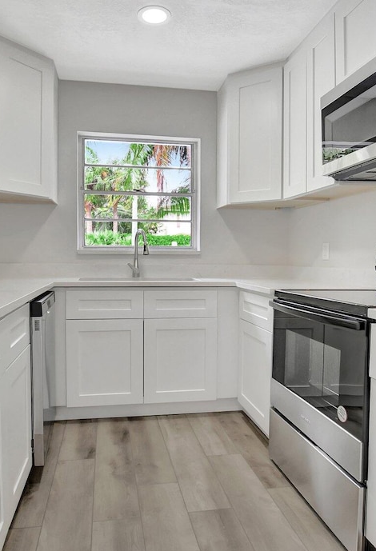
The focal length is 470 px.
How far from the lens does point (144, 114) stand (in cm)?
359

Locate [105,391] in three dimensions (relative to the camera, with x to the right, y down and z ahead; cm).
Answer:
(-53, 74, 292)

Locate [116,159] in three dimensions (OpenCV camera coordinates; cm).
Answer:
(-55, -89, 364)

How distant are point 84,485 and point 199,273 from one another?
193 cm

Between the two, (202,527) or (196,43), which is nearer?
(202,527)

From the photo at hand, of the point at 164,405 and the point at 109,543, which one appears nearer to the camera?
the point at 109,543

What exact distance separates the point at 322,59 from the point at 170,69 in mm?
1118

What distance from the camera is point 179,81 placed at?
3.49 metres

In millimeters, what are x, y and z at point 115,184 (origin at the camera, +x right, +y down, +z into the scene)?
(-560, -699, 3640)

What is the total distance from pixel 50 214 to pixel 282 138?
5.62 ft

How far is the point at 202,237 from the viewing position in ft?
12.0

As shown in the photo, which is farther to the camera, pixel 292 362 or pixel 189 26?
pixel 189 26

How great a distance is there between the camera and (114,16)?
2604 millimetres

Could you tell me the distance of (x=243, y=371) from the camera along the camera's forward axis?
2.97m

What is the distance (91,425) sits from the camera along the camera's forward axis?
9.41 ft

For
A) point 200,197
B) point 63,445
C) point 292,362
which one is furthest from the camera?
point 200,197

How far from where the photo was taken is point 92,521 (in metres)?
1.77

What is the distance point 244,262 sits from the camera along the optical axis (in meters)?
3.70

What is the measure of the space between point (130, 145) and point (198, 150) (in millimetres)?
534

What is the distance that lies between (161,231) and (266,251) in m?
0.84

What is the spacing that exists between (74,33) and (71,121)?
2.48 ft

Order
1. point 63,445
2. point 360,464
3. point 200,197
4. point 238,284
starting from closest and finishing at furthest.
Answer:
point 360,464
point 63,445
point 238,284
point 200,197

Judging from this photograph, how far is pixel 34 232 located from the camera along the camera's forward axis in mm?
3377
